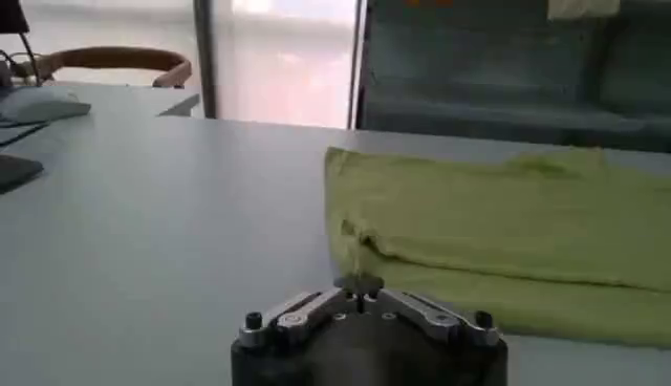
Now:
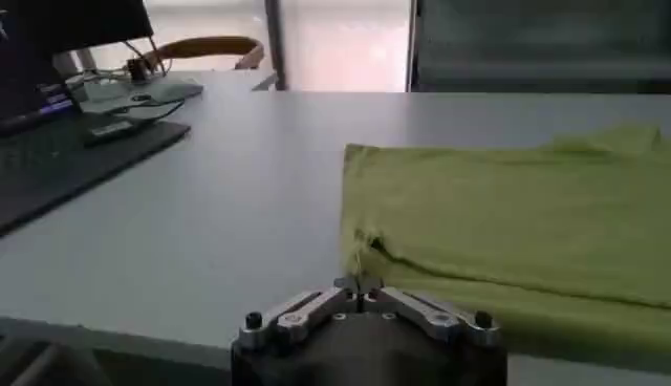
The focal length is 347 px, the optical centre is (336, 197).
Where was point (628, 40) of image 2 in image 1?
[554, 91]
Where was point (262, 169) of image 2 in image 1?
[144, 249]
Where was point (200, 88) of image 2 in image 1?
[86, 107]
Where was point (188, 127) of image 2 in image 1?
[39, 165]
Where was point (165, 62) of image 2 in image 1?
[61, 70]
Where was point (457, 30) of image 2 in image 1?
[401, 67]
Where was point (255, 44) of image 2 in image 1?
[181, 60]
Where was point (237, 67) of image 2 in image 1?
[156, 84]
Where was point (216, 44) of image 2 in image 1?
[134, 57]
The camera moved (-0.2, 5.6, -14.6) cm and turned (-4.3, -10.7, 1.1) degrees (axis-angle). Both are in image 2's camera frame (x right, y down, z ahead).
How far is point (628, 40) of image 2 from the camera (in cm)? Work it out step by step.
Same point in image 1: (554, 91)
Lens distortion: small
Corrected for the turn = (554, 91) rotated by (4.3, 10.7, -1.1) degrees = (664, 37)
Shift in x = 664 - 628 = 36 px
Pixels from centre = 664 - 336 = 328 px
Depth = (focal length * move right - pixels from centre * move ahead) / shift = (347 * (-0.2) - 328 * (-14.6)) / 36 = (-69.4 - (-4788.8)) / 36 = 4719.4 / 36 = 131.1 cm
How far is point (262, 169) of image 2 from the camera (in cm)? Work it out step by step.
Same point in image 1: (144, 249)
Lens distortion: small
Corrected for the turn = (144, 249) rotated by (4.3, 10.7, -1.1) degrees = (223, 222)
Shift in y = 222 - 169 = 53 px
Pixels from centre = 222 - 197 = 25 px
Depth = (focal length * move down - pixels from centre * move ahead) / shift = (347 * 5.6 - 25 * (-14.6)) / 53 = (1943.2 - (-365)) / 53 = 2308.2 / 53 = 43.6 cm
